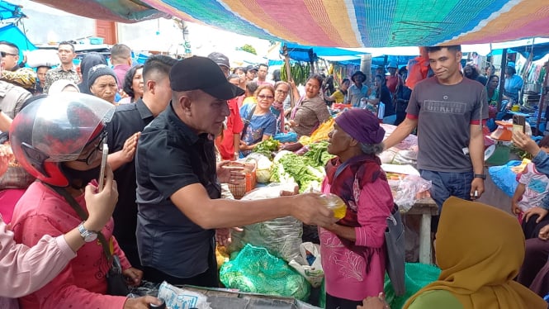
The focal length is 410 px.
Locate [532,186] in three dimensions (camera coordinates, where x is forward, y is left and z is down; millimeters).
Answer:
(3852, -2416, 297)

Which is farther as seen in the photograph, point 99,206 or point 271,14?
point 271,14

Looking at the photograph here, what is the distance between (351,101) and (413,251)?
9442mm

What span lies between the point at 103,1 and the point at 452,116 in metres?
2.84

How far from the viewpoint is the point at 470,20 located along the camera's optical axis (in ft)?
6.77

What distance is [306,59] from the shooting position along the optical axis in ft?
39.5

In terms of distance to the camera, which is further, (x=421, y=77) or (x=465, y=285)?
(x=421, y=77)

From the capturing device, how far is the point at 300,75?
39.4 ft

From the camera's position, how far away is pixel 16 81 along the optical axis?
4.58 metres

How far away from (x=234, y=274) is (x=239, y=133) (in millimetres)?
2722

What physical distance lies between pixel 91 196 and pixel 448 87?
3.03 meters

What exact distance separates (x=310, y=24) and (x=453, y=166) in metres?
2.03

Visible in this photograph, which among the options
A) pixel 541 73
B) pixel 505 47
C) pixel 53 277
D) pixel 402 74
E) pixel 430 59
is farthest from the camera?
pixel 402 74

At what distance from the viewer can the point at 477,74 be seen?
7.98 meters

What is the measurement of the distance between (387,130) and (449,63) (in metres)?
1.96

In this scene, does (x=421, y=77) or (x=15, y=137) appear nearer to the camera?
(x=15, y=137)

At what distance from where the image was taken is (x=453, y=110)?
3504 millimetres

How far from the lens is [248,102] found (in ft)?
22.1

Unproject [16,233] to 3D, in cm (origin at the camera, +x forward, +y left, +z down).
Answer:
(156, 98, 30)

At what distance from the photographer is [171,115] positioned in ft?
6.50

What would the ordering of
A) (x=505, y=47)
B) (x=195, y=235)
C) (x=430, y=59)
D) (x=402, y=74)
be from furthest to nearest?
(x=402, y=74)
(x=505, y=47)
(x=430, y=59)
(x=195, y=235)

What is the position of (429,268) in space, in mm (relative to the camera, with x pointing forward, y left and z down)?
(3256, -1227, 897)

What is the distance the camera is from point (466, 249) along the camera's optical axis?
5.22 feet
